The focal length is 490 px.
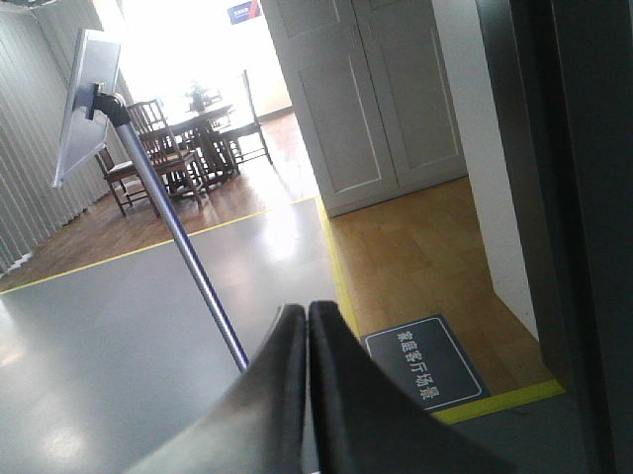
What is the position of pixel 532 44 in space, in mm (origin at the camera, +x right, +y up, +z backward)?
(136, 101, -291)

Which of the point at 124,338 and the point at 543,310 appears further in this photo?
the point at 124,338

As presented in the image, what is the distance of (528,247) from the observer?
1186 millimetres

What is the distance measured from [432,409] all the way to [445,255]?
857 mm

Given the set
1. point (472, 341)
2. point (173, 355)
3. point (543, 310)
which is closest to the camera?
point (543, 310)

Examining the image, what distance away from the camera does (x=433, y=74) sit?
2686mm

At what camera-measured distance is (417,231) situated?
93.63 inches

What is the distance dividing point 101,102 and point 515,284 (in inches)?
49.43

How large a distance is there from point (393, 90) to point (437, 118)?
307 millimetres

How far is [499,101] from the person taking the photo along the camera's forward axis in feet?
3.60

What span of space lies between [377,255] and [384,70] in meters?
1.05

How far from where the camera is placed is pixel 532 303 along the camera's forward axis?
129.1 cm

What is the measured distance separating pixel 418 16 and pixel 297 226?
1.35 meters

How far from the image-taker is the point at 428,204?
2629 millimetres

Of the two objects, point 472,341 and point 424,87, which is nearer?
point 472,341

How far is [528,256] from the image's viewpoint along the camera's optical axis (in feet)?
3.96

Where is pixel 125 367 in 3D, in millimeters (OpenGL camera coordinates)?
(-757, -653, -2112)

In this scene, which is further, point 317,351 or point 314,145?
point 314,145

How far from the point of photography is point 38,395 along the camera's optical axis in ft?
7.04

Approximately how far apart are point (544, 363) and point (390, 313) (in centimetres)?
58.5

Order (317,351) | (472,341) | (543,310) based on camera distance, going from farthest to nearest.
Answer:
(472,341)
(543,310)
(317,351)

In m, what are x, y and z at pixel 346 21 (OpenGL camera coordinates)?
(0.232, 1.016, -2.554)

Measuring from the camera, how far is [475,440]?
121.5 centimetres
